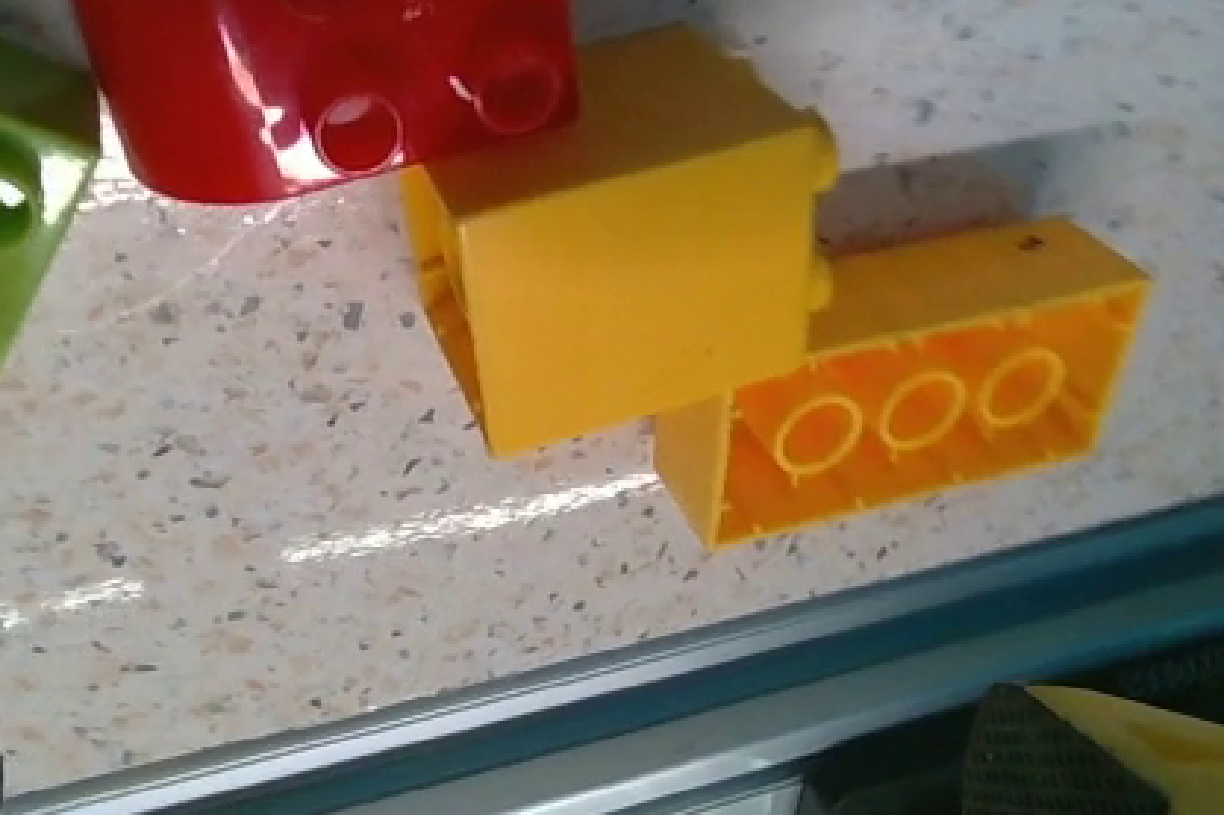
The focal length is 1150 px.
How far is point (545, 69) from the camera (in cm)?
11.3
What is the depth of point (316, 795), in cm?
21.7
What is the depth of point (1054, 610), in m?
0.26
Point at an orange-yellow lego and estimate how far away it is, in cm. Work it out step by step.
Position in the image: (966, 363)
Opposite edges: (658, 433), (1140, 312)
Apparent size = sqrt((1140 - 658)^2 + (433 - 312)^2) = 497 px
True size: about 6.8 cm
Distance from the camera = focal length * true size / apparent size = 1150 * 6.8 / 497 = 15.7 cm
